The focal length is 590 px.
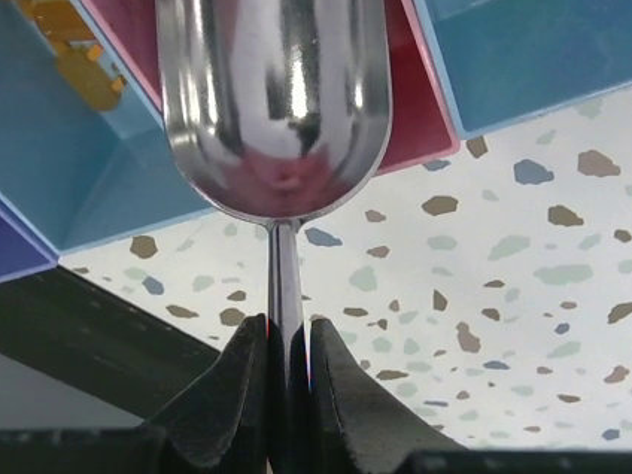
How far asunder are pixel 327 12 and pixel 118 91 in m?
0.130

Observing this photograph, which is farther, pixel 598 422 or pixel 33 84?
pixel 598 422

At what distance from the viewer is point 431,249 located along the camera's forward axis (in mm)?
297

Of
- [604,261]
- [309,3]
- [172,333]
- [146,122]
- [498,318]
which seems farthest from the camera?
[172,333]

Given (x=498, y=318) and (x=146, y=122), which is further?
(x=498, y=318)

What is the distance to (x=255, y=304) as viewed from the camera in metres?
0.340

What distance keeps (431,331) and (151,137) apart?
0.636ft

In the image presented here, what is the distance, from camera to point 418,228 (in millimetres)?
288

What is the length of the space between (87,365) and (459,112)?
0.319 meters

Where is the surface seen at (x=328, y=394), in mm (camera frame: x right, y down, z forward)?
(2, 25, 92)

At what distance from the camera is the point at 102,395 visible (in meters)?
0.417

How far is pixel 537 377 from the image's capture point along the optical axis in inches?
14.45

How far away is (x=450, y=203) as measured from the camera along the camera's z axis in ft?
0.901

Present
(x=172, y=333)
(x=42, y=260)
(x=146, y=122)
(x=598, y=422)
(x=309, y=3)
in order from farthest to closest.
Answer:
(x=598, y=422)
(x=172, y=333)
(x=146, y=122)
(x=42, y=260)
(x=309, y=3)

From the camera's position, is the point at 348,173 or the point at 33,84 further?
the point at 33,84

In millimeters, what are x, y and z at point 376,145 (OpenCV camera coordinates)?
(14, -21, 137)

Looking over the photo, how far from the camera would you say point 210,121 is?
13.1 cm

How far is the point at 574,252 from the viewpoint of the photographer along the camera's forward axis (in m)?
0.290

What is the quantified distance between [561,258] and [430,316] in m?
0.078

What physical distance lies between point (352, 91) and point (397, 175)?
13.9 centimetres

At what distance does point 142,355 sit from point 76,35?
0.221m

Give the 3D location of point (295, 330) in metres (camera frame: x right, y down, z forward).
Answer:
(-0.004, 0.019, 0.122)

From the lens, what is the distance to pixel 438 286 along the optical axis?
1.038ft
